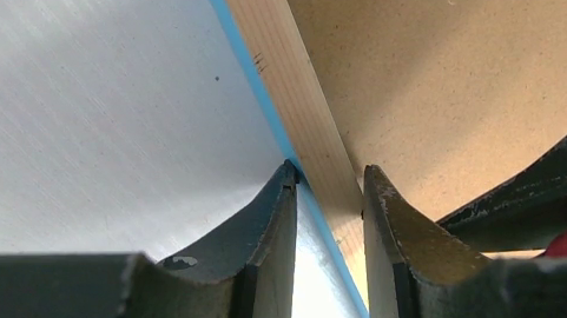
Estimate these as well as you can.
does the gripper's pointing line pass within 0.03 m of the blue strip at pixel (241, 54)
no
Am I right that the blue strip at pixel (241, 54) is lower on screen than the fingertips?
no
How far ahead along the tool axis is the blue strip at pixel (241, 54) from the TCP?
~12 mm
